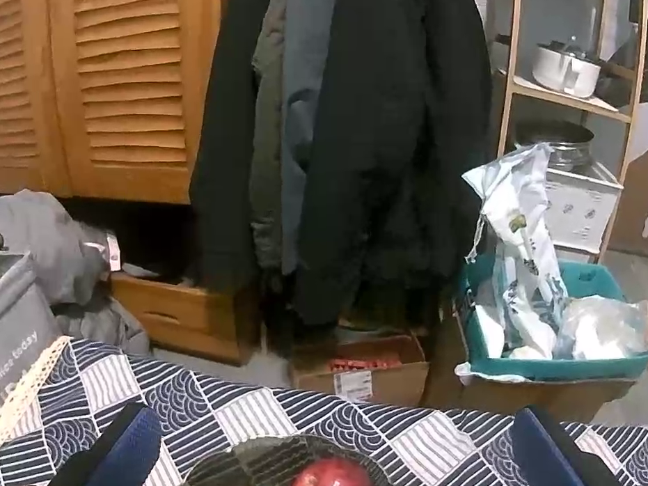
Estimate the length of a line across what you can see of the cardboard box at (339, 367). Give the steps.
True size ≈ 28.5 cm
Endpoints: (291, 365), (426, 371)
Size in pixels = √((426 - 291)² + (371 - 365)²) = 135 px
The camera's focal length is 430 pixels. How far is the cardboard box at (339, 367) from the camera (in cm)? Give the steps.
Distance from the camera = focal length · true size / size in pixels = 430 · 28.5 / 135 = 90.8 cm
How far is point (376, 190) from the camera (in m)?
0.595
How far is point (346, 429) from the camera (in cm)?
46.3
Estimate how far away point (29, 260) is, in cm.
49.1
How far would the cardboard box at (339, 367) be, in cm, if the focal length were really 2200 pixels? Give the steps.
Distance from the camera = focal length · true size / size in pixels = 2200 · 28.5 / 135 = 464.4 cm
